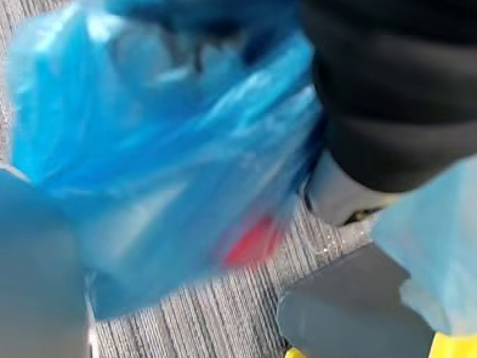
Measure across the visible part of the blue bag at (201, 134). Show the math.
True span ≈ 7.2 cm
Edges: (12, 158), (318, 120)
Span in pixels = √((318 - 12)² + (158 - 120)²) = 308 px
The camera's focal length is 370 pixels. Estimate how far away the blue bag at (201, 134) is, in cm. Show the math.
Distance = focal length · true span / span in pixels = 370 · 7.2 / 308 = 8.6 cm
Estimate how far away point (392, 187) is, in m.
0.076
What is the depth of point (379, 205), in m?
0.086
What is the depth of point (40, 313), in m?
0.079
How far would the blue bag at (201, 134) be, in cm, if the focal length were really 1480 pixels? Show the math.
Distance = focal length · true span / span in pixels = 1480 · 7.2 / 308 = 34.6 cm
